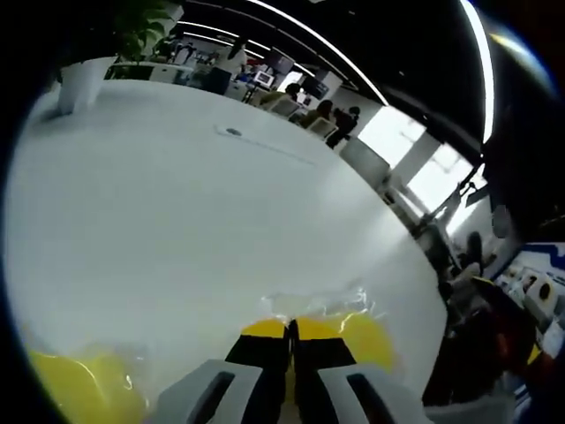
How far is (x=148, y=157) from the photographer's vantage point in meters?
0.17

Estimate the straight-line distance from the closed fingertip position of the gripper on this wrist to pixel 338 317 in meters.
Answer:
0.07

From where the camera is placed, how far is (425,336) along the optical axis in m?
0.24

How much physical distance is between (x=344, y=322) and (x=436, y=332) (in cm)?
30.6

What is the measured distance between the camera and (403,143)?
13.389ft

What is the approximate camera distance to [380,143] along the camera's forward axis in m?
4.55

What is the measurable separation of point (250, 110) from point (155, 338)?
32.78 inches

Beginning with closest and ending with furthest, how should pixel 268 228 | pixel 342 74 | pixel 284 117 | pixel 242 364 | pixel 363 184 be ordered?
pixel 242 364 < pixel 268 228 < pixel 363 184 < pixel 284 117 < pixel 342 74

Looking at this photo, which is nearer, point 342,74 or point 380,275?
point 380,275

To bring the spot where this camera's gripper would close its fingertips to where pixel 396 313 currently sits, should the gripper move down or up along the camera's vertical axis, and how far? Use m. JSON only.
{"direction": "down", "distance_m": 0.076}

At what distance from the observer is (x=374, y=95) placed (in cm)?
428.5

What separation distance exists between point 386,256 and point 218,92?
269.5 cm

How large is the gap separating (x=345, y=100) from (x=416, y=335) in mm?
7023

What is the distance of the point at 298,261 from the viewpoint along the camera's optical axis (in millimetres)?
202

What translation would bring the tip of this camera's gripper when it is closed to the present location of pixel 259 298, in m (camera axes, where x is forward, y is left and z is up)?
(0.021, 0.025, -0.005)

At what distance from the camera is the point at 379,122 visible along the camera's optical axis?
176.78 inches

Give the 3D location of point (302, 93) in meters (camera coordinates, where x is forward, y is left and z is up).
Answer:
(2.933, -0.195, 2.685)

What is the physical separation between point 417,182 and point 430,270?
452.3 cm

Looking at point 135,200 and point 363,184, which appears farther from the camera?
point 363,184

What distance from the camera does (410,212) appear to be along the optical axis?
180.7cm

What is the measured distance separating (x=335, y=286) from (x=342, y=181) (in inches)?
16.96

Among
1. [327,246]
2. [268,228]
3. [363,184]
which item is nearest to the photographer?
[268,228]

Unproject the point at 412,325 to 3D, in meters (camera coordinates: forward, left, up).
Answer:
(0.237, -0.202, -0.159)

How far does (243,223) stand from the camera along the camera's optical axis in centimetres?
19.6

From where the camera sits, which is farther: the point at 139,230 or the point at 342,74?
the point at 342,74

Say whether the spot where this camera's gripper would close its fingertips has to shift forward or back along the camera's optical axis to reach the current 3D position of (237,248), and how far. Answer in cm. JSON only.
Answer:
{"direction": "forward", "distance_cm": 4.4}

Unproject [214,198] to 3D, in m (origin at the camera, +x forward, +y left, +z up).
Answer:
(0.196, 0.088, 0.036)
